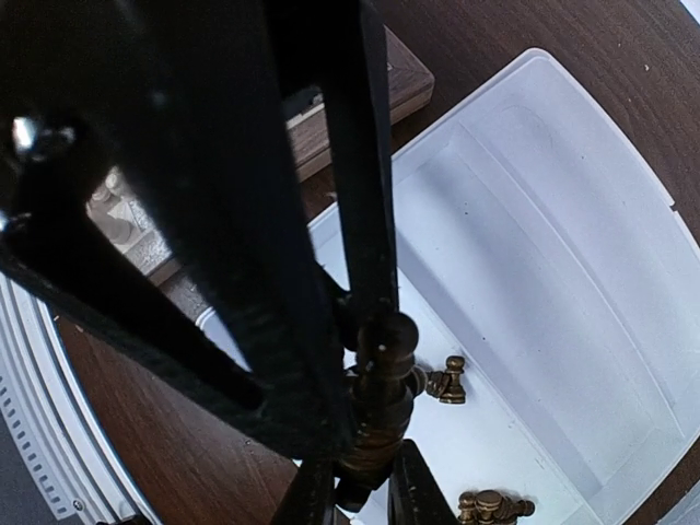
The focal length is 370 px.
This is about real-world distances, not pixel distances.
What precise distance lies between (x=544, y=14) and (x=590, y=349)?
26.4 cm

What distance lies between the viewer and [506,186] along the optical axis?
8.54 inches

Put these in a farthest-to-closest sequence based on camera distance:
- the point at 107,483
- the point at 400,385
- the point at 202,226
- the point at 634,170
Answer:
the point at 107,483, the point at 634,170, the point at 400,385, the point at 202,226

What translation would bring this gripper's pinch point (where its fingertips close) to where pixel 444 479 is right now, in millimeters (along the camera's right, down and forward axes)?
(53, 82, 106)

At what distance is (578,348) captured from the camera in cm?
20.2

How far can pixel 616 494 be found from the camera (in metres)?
0.171

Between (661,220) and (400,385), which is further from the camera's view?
(661,220)

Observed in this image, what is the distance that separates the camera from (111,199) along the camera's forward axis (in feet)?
0.681

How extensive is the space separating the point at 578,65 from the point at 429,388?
0.265m

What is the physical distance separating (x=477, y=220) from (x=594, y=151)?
10.0cm

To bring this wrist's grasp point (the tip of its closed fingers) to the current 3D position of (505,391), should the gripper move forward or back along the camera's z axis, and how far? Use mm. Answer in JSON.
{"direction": "forward", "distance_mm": 110}

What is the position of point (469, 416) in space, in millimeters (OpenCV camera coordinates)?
(68, 94, 202)

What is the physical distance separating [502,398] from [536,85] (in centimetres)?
20.2

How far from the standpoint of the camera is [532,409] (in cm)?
20.0

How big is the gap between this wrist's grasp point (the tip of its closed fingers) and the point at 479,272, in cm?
14.7

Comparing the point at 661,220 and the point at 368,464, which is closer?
the point at 368,464

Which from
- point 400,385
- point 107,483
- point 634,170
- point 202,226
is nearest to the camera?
point 202,226

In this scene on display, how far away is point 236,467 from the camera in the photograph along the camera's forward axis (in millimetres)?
209

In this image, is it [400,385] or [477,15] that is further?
[477,15]

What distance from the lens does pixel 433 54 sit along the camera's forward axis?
0.234 metres

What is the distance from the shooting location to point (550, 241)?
0.693 ft

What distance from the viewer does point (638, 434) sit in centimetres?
19.1

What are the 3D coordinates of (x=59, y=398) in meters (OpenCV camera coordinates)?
(-0.240, 0.113, 0.219)

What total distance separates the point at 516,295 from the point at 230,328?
20.3 centimetres

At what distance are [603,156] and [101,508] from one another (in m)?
0.462

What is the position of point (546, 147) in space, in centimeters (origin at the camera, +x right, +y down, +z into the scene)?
(12.7, -7.5, 21.9)

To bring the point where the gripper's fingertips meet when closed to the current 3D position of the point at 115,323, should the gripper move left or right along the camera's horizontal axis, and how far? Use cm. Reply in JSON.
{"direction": "left", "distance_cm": 3.7}
